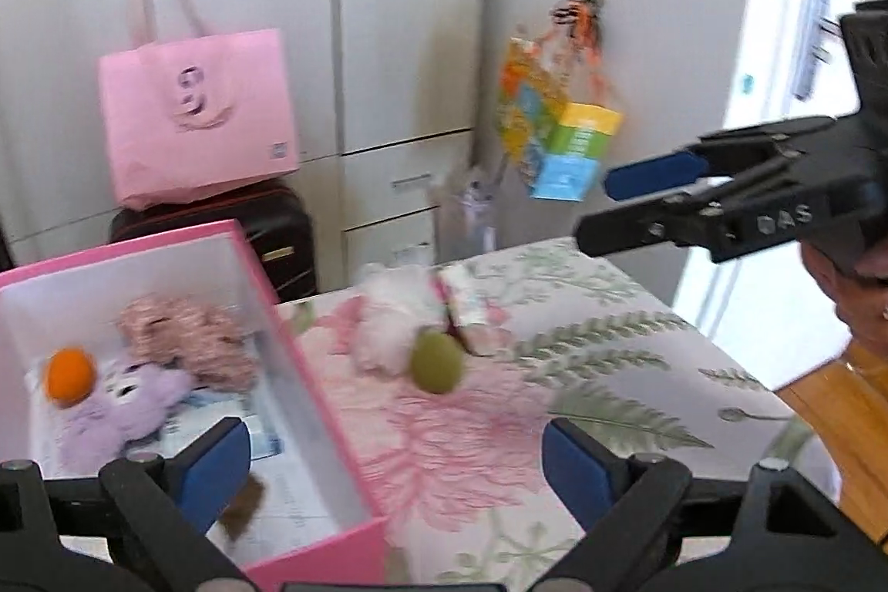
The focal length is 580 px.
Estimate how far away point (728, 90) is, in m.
0.685
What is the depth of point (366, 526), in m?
0.228
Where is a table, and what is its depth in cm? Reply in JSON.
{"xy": [616, 358], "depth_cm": 47.8}
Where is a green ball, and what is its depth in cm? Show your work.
Position in the image: (436, 361)
Opposite edges: (427, 392), (446, 333)
Size in pixels = √((446 − 427)² + (392 − 333)²) = 62 px
Physical size ≈ 4.8 cm
Depth = focal length × physical size / size in pixels = 580 × 4.8 / 62 = 44.9 cm
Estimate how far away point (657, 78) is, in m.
0.801
